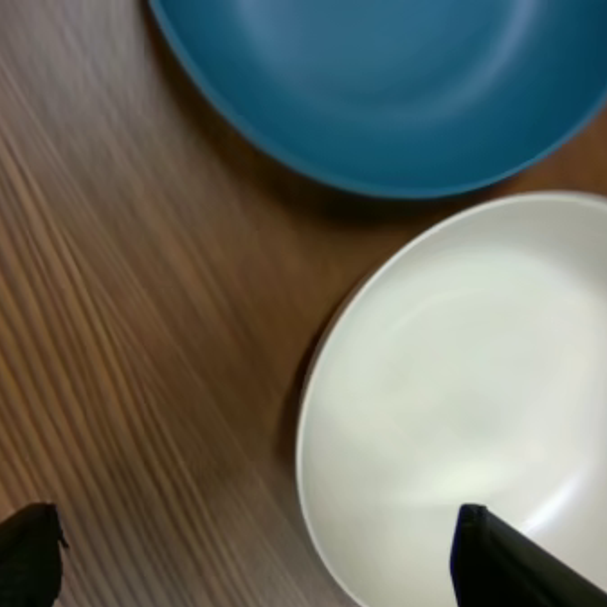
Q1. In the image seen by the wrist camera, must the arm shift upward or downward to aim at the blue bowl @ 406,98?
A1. That's a move up.

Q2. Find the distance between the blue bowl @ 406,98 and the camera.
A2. 25.5cm.

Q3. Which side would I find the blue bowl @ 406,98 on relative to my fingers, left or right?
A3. Pretty sure it's right.

